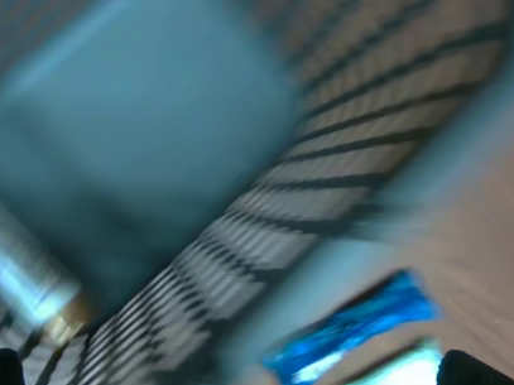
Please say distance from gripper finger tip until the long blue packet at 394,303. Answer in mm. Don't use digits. four hundred seven millimetres
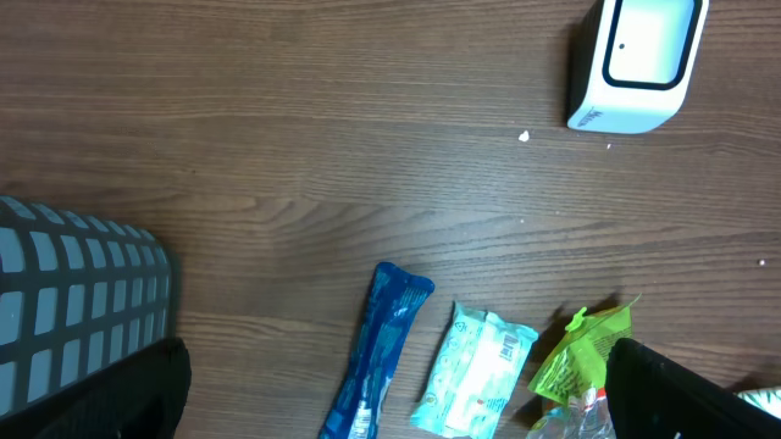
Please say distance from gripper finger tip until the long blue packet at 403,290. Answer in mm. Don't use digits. two hundred eighty-four millimetres
